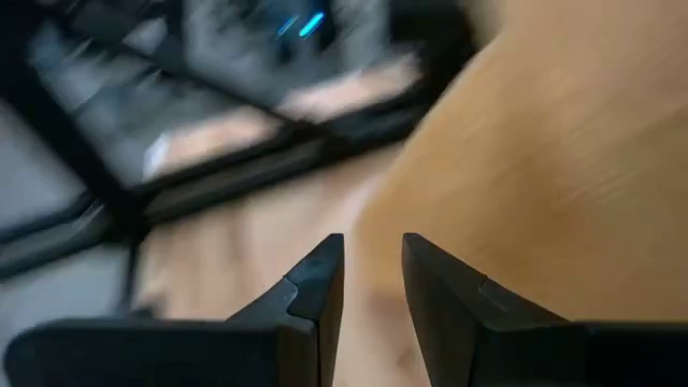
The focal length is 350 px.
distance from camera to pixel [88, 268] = 326 mm.
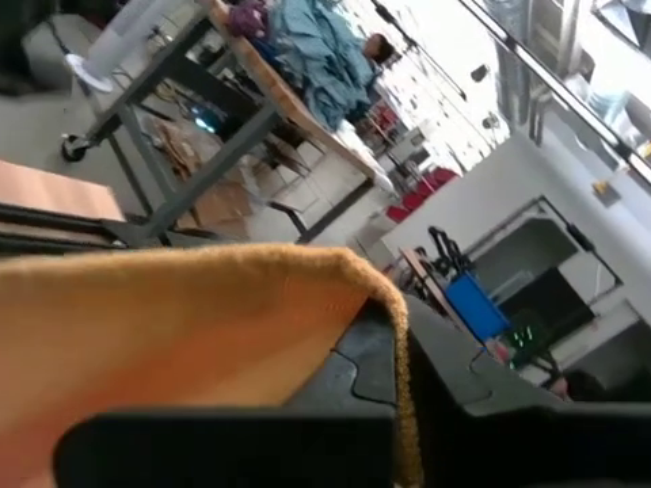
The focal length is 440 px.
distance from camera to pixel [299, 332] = 116 mm.
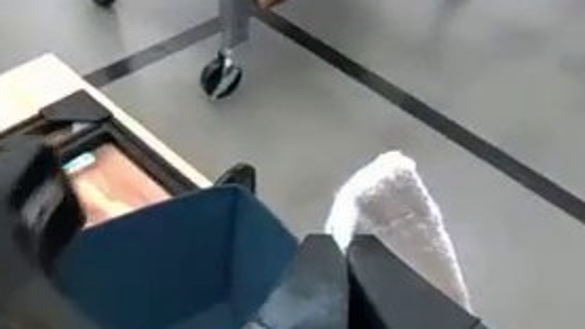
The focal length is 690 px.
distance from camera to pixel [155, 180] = 743 mm.
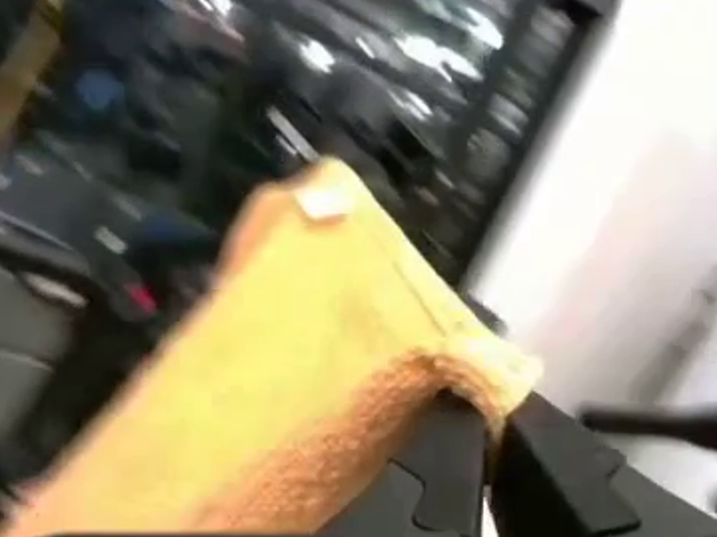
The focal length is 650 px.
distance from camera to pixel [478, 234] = 2615 mm.
